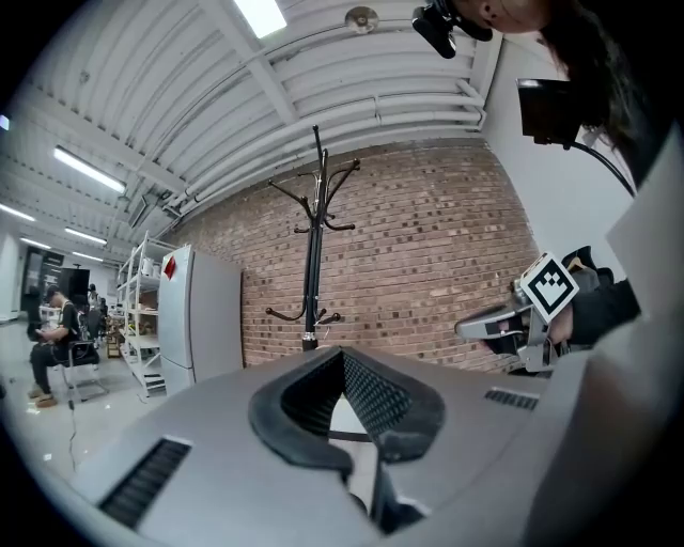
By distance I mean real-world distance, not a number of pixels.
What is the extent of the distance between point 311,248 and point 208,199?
227.1cm

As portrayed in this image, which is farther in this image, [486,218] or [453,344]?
[486,218]

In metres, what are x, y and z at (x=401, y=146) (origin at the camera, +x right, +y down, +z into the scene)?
(0.600, -1.276, 1.340)

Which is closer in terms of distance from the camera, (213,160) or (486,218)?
(486,218)

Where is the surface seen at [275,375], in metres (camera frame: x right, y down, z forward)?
(-0.034, 0.052, 0.070)

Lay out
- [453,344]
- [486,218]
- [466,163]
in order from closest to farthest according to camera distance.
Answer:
[453,344], [486,218], [466,163]

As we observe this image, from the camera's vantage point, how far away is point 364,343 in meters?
1.07

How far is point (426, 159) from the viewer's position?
1.24 metres

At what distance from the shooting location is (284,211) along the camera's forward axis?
1.49 m

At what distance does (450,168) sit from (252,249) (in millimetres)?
2062

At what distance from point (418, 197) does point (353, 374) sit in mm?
1445

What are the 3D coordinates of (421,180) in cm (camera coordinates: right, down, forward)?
(69.7, -81.1, 121.8)

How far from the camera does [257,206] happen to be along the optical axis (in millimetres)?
1620

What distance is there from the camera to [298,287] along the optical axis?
1276 mm

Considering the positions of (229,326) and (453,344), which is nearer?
(453,344)

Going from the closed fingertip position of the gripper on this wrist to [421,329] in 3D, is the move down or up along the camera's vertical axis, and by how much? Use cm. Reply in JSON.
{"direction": "down", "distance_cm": 34.1}

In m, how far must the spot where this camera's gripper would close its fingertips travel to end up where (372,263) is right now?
1.09

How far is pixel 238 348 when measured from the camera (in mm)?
1221

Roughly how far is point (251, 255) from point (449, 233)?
1.77 meters

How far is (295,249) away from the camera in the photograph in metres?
1.36

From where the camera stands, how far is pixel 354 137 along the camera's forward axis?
1308 mm

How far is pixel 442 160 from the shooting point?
3.942ft

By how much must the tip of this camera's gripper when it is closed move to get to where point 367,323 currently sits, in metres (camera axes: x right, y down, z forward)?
(0.168, 0.307, 0.989)

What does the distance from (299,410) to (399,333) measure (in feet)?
3.65

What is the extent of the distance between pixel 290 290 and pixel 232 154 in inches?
75.78

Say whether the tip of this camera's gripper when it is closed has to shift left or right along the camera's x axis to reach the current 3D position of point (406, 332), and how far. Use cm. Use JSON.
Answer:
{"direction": "right", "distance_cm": 43.4}

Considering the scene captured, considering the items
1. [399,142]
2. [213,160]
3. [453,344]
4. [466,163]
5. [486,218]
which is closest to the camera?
[453,344]
